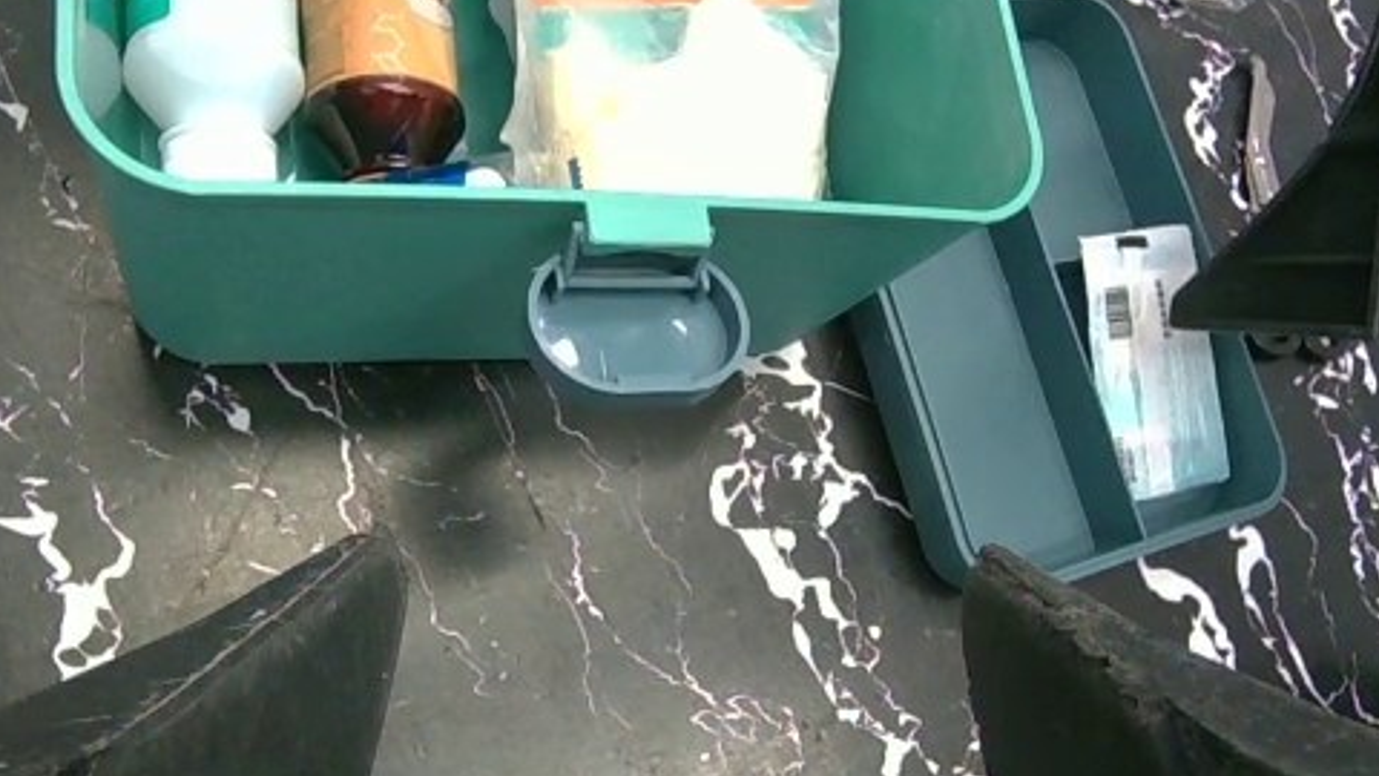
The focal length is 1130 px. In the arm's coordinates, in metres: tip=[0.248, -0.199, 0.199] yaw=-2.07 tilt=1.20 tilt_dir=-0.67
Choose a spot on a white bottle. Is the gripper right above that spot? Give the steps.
White bottle: at (214, 30)
Spot straight below the gripper: (419, 674)
Error right in the image ≈ -0.073 m
Error up in the image ≈ 0.156 m
Image right, in the arm's axes = (cos(yaw), sin(yaw)) = (cos(-2.07), sin(-2.07)) = (-0.479, -0.878)
Image up, in the arm's axes = (-sin(yaw), cos(yaw)) = (0.878, -0.479)
Move = error right × image right + error up × image up = -0.073 × (-0.479, -0.878) + 0.156 × (0.878, -0.479) = (0.172, -0.011) m
New position = tip + move = (0.248, -0.199) + (0.172, -0.011) = (0.420, -0.210) m
Distance to move = √(0.172² + (-0.011)²) = 0.172 m
Lined up (within 0.02 m)? 0.172 ≥ 0.02, so no
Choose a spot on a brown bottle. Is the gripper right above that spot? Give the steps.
Brown bottle: at (386, 110)
Spot straight below the gripper: (419, 674)
Error right in the image ≈ -0.028 m
Error up in the image ≈ 0.145 m
Image right, in the arm's axes = (cos(yaw), sin(yaw)) = (cos(-2.07), sin(-2.07)) = (-0.479, -0.878)
Image up, in the arm's axes = (-sin(yaw), cos(yaw)) = (0.878, -0.479)
Move = error right × image right + error up × image up = -0.028 × (-0.479, -0.878) + 0.145 × (0.878, -0.479) = (0.141, -0.045) m
New position = tip + move = (0.248, -0.199) + (0.141, -0.045) = (0.389, -0.244) m
Distance to move = √(0.141² + (-0.045)²) = 0.148 m
Lined up (within 0.02 m)? 0.148 ≥ 0.02, so no
